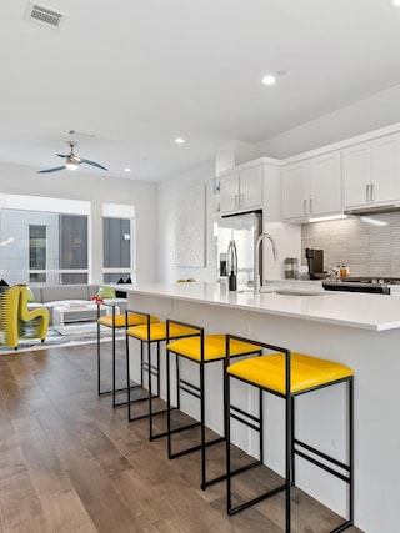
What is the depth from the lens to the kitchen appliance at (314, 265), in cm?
513.3
